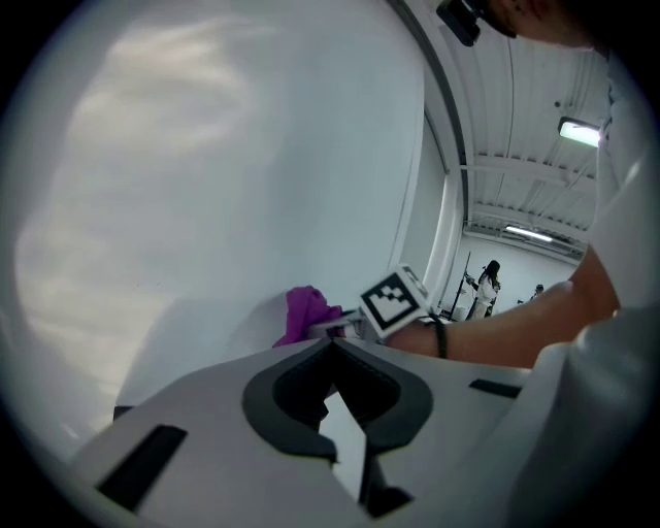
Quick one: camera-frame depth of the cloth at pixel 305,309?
25.4 centimetres
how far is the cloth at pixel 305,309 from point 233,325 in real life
13.8 centimetres
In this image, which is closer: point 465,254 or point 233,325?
Point 233,325
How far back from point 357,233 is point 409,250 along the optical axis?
84.6 centimetres
